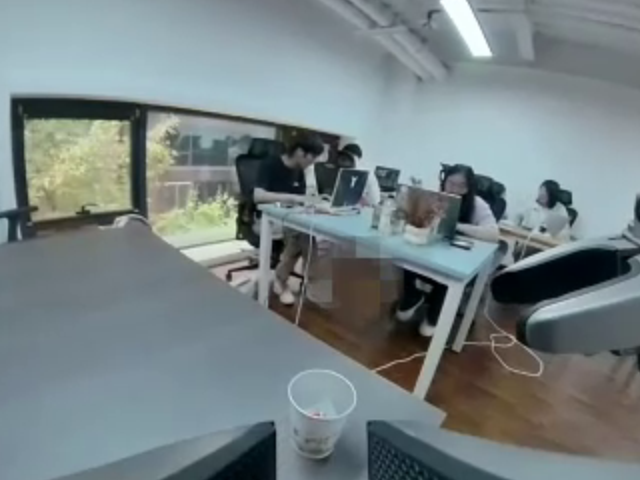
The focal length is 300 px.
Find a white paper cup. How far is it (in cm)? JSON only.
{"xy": [321, 399], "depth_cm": 34.9}
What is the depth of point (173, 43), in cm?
174.0
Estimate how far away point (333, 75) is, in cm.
313.8
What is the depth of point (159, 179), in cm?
220.9
